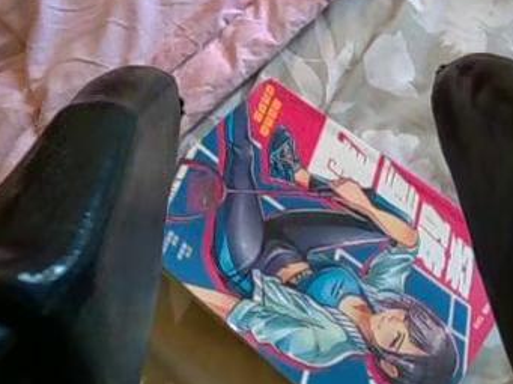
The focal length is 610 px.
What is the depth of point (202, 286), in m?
0.326
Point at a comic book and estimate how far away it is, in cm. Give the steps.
Position in the image: (325, 253)
Edges: (196, 145), (465, 370)
Apparent span = √((465 − 196)² + (370 − 145)²) = 351 px
Real span ≈ 20.0 cm
Distance = focal length × real span / apparent span = 610 × 20.0 / 351 = 34.8 cm
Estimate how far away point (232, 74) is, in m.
0.404
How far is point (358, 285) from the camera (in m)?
0.338
